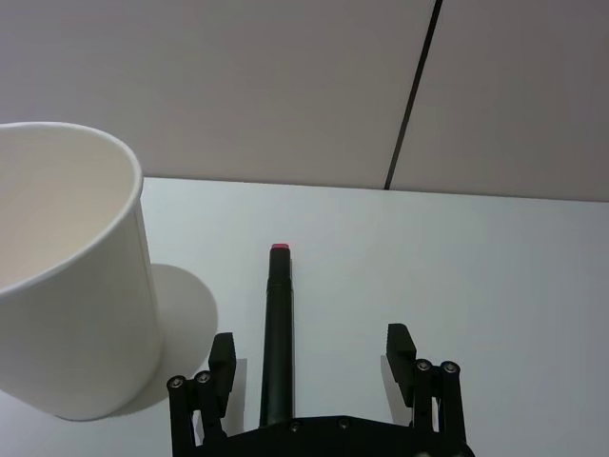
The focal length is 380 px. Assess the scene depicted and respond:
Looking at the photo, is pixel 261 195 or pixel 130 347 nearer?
pixel 130 347

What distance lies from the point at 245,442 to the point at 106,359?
75 mm

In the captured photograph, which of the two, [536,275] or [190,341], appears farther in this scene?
[536,275]

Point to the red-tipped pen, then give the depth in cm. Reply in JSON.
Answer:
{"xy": [277, 344], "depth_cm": 19.8}

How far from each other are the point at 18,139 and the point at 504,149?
12.24 inches

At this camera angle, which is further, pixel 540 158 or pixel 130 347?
pixel 540 158

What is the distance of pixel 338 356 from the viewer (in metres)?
0.215

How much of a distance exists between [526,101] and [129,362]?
29.8cm

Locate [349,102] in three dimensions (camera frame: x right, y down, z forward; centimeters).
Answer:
(3.4, -9.1, 26.8)

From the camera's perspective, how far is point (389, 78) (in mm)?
255

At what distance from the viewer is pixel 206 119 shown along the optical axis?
0.913 feet

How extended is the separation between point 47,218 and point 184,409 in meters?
0.111

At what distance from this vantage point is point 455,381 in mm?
141

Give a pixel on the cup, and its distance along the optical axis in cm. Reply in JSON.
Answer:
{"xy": [67, 287], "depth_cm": 11.2}

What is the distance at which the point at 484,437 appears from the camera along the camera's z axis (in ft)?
0.616

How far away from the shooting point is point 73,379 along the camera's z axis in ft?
0.481

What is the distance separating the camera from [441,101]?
0.266 m

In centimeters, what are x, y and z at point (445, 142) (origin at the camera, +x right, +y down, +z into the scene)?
(11.2, -6.7, 29.0)

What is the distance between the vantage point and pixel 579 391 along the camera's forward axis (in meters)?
0.207
